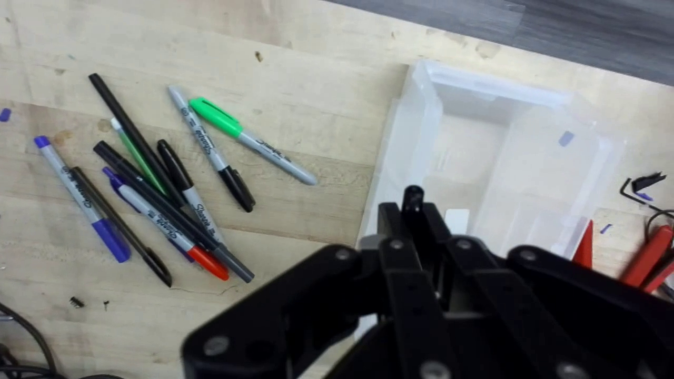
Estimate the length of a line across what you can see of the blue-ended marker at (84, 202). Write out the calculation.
Actual size ≈ 13.7 cm
Edge pixels: (36, 136), (127, 260)
Size in the image = √((127 - 36)² + (260 - 136)²) = 154 px
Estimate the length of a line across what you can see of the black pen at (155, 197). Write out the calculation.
Actual size ≈ 19.0 cm
Edge pixels: (95, 145), (251, 280)
Size in the image = √((251 - 95)² + (280 - 145)²) = 206 px
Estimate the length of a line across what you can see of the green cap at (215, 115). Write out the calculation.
Actual size ≈ 5.0 cm
Edge pixels: (191, 99), (240, 132)
Size in the image = √((240 - 191)² + (132 - 99)²) = 59 px
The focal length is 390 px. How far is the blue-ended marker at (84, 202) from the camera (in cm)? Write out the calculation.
Depth = focal length · actual size / size in the image = 390 · 13.7 / 154 = 34.7 cm
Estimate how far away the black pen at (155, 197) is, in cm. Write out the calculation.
Depth = focal length · actual size / size in the image = 390 · 19.0 / 206 = 36.0 cm
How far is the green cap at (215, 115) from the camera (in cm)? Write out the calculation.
Depth = focal length · actual size / size in the image = 390 · 5.0 / 59 = 33.1 cm
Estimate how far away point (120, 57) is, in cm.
33.2
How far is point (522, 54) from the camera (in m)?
0.36
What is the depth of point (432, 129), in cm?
25.5
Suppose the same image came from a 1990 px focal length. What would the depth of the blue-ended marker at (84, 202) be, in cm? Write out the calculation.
Depth = focal length · actual size / size in the image = 1990 · 13.7 / 154 = 177.0 cm
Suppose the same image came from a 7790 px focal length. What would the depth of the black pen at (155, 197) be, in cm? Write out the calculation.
Depth = focal length · actual size / size in the image = 7790 · 19.0 / 206 = 718.5 cm
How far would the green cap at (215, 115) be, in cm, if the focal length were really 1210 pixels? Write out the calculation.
Depth = focal length · actual size / size in the image = 1210 · 5.0 / 59 = 102.5 cm
